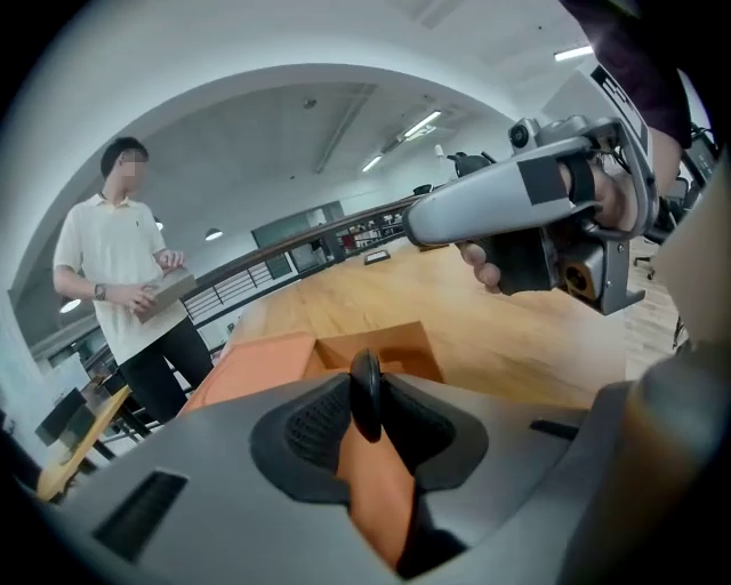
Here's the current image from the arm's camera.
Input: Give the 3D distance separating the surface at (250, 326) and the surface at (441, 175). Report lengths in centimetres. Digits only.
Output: 769.0
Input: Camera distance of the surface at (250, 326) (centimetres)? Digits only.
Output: 54.9
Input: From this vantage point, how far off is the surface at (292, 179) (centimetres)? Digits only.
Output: 535.0
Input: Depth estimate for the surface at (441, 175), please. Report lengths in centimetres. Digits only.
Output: 566.2
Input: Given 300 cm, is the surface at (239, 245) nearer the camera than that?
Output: no
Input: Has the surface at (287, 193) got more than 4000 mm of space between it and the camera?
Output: yes
